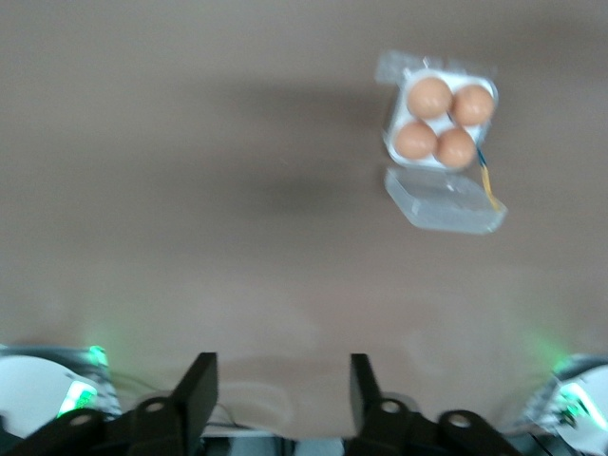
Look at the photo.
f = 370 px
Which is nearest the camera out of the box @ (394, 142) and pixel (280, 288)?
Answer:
the box @ (394, 142)
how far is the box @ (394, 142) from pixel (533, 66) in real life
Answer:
16.8 cm
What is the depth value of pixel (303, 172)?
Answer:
44.0 cm
